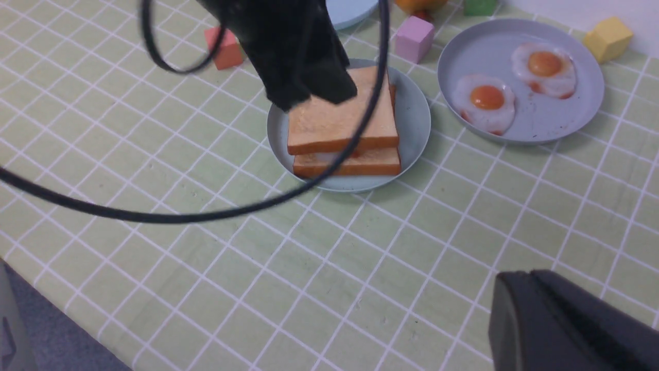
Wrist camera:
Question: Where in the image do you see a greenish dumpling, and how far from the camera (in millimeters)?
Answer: I can't see the greenish dumpling here.

Question: Looking at this photo, what's the depth of the spot at pixel [246, 277]?
Answer: 463 millimetres

Question: Distance from camera: which is greater, the pink cube near [415, 38] or the spot at pixel [352, 238]?
Answer: the pink cube near [415, 38]

Question: Distance of the plate near [412, 113] from the lens?
Answer: 544 millimetres

